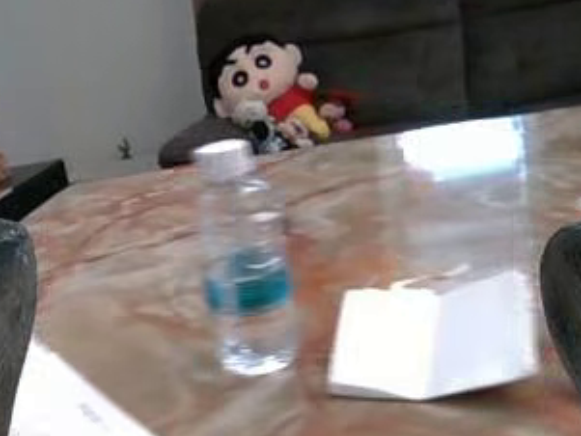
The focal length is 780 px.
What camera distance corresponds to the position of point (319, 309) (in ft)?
1.708

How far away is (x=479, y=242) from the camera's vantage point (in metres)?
0.595

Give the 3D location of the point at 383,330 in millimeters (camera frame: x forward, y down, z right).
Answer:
(439, 62, 49)

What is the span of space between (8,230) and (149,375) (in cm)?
38.7

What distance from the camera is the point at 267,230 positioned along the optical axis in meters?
0.427

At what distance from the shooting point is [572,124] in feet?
2.922

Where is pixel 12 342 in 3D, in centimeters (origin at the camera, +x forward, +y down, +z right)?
(8.5, 1.4, -3.2)

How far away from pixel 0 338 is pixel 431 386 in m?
0.340

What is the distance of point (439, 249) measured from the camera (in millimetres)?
594

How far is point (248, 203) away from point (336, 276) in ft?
0.534

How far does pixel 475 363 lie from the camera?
396mm

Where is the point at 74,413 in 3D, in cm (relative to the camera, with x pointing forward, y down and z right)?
(38.8, 10.0, -11.1)

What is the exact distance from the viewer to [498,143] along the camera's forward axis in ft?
2.821

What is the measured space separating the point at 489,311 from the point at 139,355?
21.1 centimetres

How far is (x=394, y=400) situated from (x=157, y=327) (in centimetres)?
19.5

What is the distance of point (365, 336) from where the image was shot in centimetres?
43.7

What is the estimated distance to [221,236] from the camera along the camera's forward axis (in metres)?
0.423

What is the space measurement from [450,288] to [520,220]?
0.188 m
